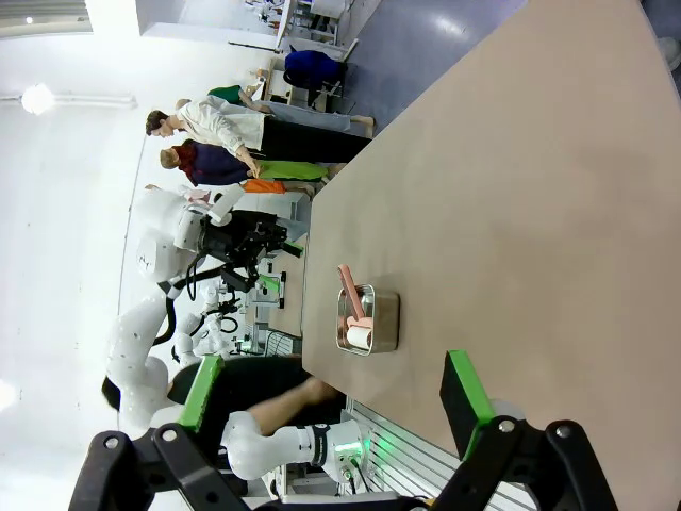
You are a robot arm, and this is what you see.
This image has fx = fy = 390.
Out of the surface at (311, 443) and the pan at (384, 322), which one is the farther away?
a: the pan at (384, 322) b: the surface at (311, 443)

b: the surface at (311, 443)

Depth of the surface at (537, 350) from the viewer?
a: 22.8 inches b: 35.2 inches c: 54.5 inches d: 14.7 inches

d: 14.7 inches

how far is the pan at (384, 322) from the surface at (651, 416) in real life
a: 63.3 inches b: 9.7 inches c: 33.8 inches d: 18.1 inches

d: 18.1 inches

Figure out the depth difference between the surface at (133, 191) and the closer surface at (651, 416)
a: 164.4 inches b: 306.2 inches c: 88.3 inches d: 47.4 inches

a: 164.4 inches

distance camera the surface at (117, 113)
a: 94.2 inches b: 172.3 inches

b: 172.3 inches

